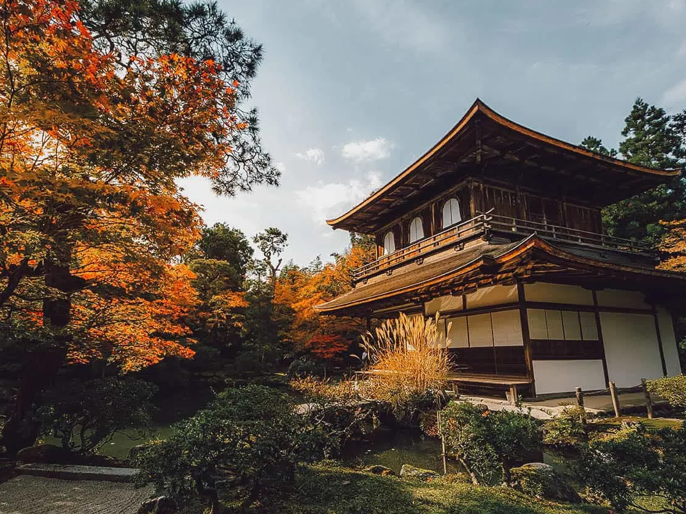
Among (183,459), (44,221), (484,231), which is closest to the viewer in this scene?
(183,459)

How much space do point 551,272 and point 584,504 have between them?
449cm

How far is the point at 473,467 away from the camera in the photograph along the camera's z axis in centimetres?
327

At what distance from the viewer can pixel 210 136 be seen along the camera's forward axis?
4251 millimetres

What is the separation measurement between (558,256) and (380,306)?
5.15 m

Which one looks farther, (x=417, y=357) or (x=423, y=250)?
(x=423, y=250)

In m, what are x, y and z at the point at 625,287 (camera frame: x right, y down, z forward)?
(6.24, 0.68, 7.57)

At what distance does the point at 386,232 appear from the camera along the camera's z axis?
12.0m

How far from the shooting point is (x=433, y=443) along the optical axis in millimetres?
5157

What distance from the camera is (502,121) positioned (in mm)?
7094

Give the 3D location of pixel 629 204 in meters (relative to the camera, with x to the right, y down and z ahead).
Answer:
(13.10, -2.37, 15.76)

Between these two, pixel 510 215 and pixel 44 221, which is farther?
pixel 510 215

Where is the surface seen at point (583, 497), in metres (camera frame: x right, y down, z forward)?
(1.93, 1.92, 2.71)

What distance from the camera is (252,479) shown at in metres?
2.60

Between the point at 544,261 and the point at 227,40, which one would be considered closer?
the point at 227,40

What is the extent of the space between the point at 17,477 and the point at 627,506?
5.71 meters

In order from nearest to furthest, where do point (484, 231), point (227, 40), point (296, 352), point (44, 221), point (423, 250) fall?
point (44, 221) → point (227, 40) → point (484, 231) → point (423, 250) → point (296, 352)

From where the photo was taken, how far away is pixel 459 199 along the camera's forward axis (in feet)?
29.3

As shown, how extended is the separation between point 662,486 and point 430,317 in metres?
7.11

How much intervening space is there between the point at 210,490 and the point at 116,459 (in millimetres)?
3623

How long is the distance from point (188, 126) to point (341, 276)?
14178 mm

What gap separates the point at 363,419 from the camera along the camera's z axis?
5.66 metres

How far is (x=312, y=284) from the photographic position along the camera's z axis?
15.7m
